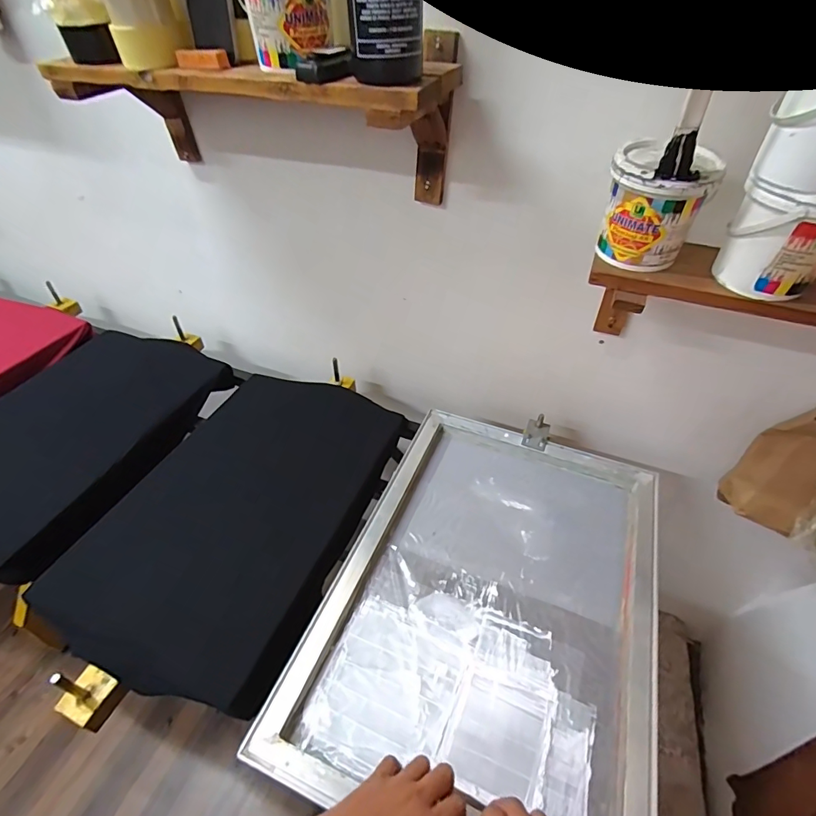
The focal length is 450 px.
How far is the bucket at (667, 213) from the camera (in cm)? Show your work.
Edge pixels: (667, 142), (642, 272)
Real size ≈ 17.6 cm
Apparent size = √((667 - 642)² + (272 - 142)²) = 132 px
Depth = focal length × real size / apparent size = 450 × 17.6 / 132 = 60.0 cm
